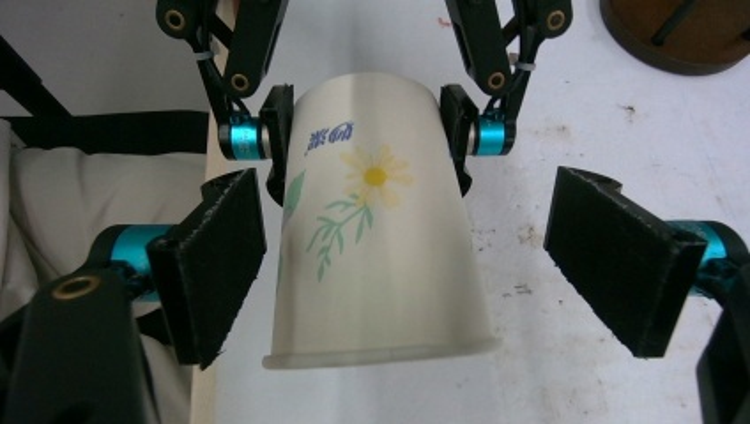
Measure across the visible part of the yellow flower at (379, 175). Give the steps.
Actual size ~ 1.6 cm
Endpoints: (347, 178), (407, 174)
Size in pixels = sqrt((407 - 347)**2 + (178 - 174)**2) = 60 px
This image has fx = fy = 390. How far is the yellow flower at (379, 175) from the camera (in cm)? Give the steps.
Depth = focal length * actual size / size in pixels = 390 * 1.6 / 60 = 10.4 cm
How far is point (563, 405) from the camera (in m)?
0.190
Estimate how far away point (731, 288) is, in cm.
6.6
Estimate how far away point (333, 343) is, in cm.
8.6
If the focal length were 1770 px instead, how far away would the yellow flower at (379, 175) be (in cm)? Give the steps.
Depth = focal length * actual size / size in pixels = 1770 * 1.6 / 60 = 47.2 cm
